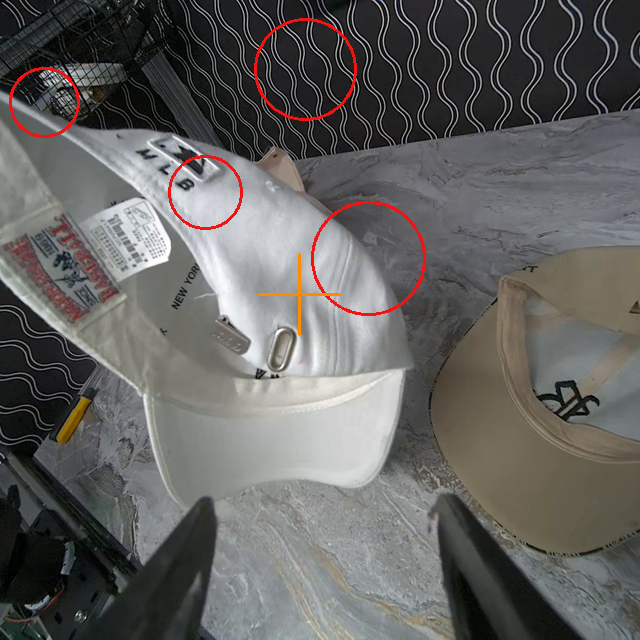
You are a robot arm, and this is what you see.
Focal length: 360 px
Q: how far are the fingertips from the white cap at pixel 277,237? Distance is 5.1 inches.
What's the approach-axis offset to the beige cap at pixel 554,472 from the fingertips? That'd be 5.9 inches.
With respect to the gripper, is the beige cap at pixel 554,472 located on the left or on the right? Pretty sure it's right.
